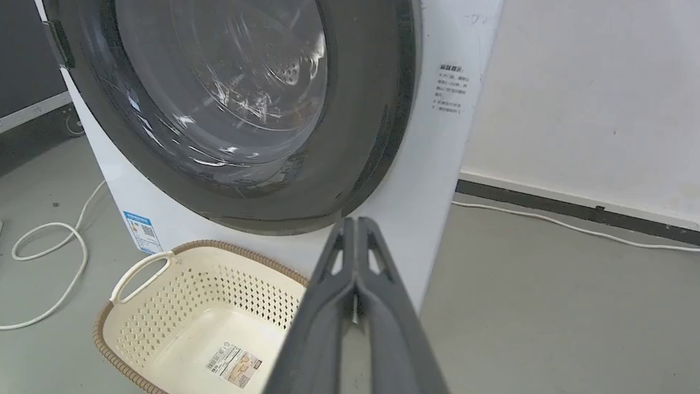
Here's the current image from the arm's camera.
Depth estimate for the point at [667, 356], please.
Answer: About 625mm.
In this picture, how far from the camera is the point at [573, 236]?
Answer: About 883mm.
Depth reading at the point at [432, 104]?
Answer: About 365mm.
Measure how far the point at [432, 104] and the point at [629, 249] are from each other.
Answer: About 807mm.
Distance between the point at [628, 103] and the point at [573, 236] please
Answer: About 333mm.
